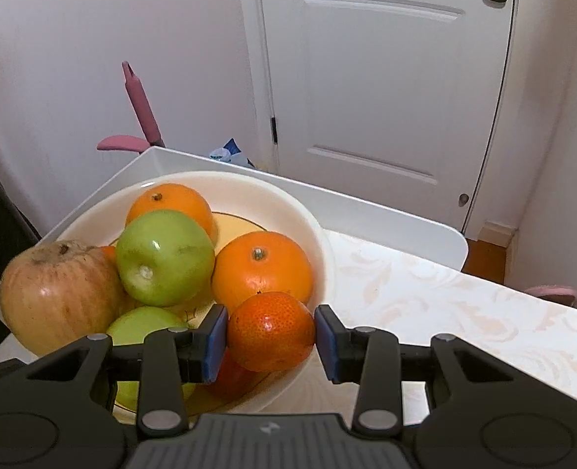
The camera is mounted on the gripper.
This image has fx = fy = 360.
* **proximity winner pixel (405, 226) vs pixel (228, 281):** pixel (228, 281)
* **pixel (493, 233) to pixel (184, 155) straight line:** 124.1 centimeters
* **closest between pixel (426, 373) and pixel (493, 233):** pixel (426, 373)
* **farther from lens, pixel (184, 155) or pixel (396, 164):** pixel (396, 164)
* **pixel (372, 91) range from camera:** 108.3 centimeters
